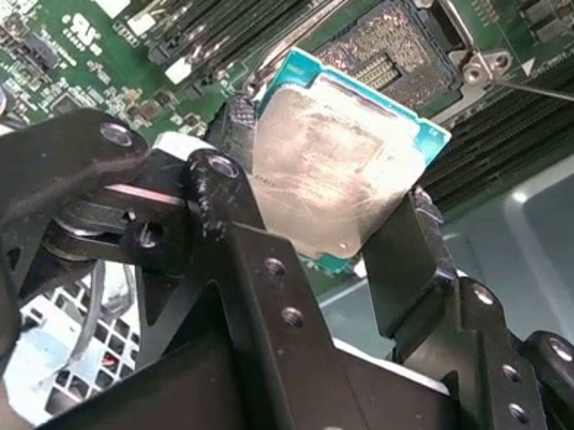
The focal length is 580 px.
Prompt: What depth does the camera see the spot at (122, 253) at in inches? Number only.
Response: 4.1

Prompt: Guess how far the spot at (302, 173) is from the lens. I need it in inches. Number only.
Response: 5.7

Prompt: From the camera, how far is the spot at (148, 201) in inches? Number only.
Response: 4.1

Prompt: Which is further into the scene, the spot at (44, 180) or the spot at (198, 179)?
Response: spot at (198, 179)

